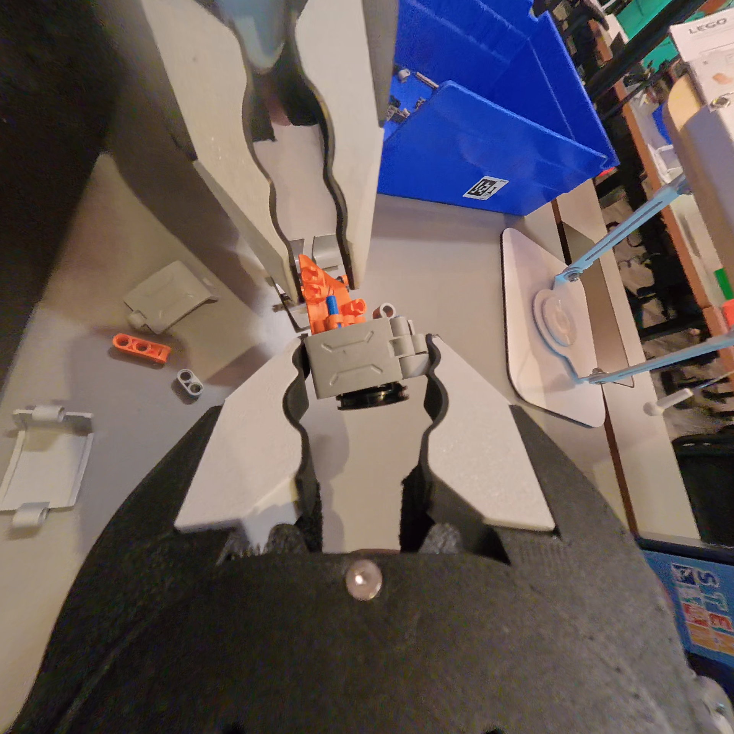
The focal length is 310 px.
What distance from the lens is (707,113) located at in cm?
23.3

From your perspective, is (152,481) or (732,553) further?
(732,553)

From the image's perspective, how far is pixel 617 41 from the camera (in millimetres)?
1799

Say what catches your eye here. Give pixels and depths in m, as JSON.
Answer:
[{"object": "grey panel block", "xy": [353, 363], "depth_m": 0.113}, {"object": "blue pin", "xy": [332, 306], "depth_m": 0.132}]

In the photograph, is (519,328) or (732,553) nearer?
(732,553)

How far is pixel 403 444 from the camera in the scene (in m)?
0.223

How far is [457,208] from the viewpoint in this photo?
1.126 feet

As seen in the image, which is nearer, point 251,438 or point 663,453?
point 251,438

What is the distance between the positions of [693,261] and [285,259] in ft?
6.074

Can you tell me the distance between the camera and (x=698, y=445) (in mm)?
1047

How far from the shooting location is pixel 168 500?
0.212ft

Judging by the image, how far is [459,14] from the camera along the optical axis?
33.1cm

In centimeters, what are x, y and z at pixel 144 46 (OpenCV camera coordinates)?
(-6.9, -10.0, 9.6)

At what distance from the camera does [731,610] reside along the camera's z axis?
0.199 m

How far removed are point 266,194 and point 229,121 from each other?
0.024m

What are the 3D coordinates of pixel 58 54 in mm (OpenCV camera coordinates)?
(-162, -164, 162)

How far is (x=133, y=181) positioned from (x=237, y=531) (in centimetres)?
21.6

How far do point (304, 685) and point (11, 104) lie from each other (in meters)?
0.251
